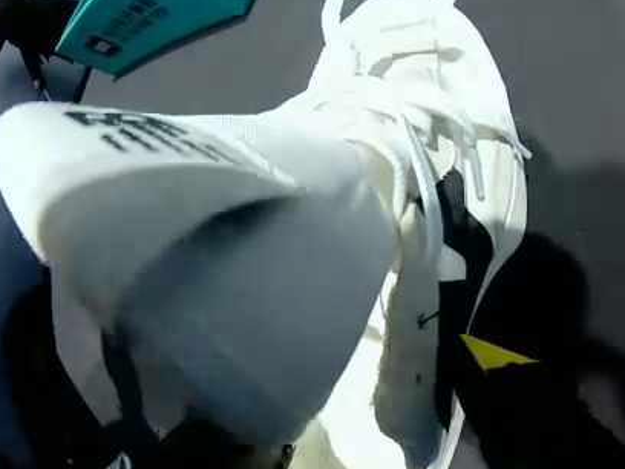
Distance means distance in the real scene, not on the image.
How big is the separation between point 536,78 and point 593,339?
150 millimetres

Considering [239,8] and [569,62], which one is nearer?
[569,62]

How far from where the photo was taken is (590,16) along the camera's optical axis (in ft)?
0.367

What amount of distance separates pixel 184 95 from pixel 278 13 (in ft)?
0.427

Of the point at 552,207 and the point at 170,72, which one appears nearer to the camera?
the point at 552,207

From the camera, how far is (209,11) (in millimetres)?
269

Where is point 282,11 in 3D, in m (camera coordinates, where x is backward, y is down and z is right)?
(-0.245, -0.199, -0.039)

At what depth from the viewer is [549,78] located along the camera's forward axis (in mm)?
131

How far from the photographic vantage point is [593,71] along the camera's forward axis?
4.54 inches

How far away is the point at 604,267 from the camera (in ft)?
0.372

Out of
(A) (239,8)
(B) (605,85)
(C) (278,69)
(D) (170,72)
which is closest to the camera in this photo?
(B) (605,85)

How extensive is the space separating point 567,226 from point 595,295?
0.040m

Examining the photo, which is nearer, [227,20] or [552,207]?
[552,207]

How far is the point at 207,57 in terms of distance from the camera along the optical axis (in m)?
0.296

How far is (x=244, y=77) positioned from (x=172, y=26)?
15.8 centimetres

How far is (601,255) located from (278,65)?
26.0 cm

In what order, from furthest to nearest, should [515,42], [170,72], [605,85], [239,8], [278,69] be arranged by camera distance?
[170,72] > [239,8] > [278,69] > [515,42] > [605,85]

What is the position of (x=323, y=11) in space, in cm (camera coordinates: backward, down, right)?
(-21.7, -17.7, 0.0)

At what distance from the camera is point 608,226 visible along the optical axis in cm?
11.3

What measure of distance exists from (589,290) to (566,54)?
0.456 feet

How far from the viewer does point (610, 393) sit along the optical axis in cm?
10.2

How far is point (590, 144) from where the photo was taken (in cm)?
11.9

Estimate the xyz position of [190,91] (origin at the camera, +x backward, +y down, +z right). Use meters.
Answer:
(-0.302, -0.145, -0.135)
